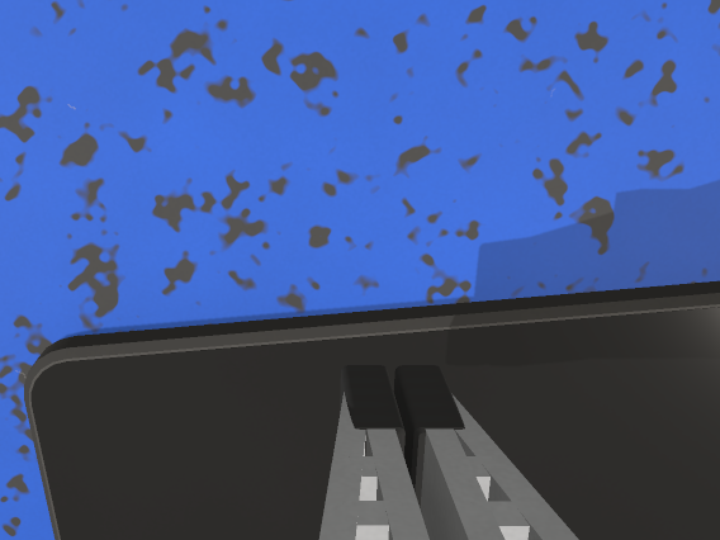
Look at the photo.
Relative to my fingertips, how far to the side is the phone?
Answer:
left 1.7 cm
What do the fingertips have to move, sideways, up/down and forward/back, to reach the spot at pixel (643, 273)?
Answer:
right 5.3 cm, up 0.8 cm, forward 3.5 cm
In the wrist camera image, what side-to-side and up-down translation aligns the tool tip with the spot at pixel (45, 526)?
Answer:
left 6.5 cm, down 5.1 cm
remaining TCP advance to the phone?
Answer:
2.7 cm
